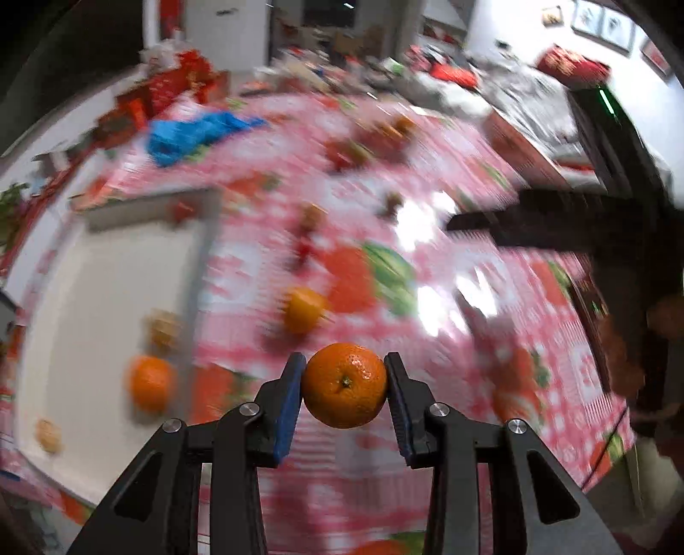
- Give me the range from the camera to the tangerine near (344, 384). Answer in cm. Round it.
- 9 centimeters
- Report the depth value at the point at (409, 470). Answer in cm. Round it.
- 14 centimeters
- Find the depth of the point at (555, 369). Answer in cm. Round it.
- 19 centimeters
